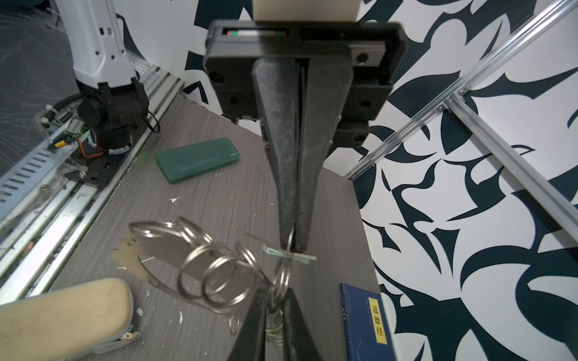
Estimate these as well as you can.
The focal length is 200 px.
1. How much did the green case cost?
I can't tell from the photo.
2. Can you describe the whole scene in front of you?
A gripper reaches down from the top of the view to some coiled metal loops over a grey-brown table, with dark fingers also visible at the bottom edge. A green case, a beige case and a dark blue item with a yellow label lie around them. Another robot arm stands by metal rails on the left, and a bold black-and-white patterned surface fills the right side.
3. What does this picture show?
It shows grippers handling a set of shiny metal loops above a table with a few cases and a dark blue item on it.
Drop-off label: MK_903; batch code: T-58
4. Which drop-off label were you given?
MK_903
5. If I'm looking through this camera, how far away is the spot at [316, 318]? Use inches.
17.7 inches.
